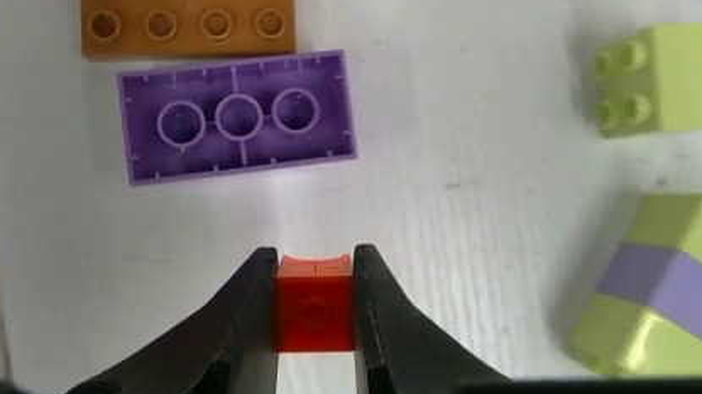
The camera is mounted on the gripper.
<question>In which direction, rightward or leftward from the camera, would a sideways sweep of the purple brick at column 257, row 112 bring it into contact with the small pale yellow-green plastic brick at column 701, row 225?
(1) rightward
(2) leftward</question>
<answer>1</answer>
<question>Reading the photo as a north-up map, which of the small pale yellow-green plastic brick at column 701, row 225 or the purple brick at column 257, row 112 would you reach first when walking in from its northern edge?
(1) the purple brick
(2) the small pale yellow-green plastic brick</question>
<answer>1</answer>
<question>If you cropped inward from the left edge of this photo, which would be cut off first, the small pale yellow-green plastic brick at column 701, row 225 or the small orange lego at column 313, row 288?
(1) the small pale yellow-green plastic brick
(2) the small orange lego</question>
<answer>2</answer>
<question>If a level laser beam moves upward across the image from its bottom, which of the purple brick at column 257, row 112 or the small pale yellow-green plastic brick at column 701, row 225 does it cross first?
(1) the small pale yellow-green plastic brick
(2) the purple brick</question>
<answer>1</answer>
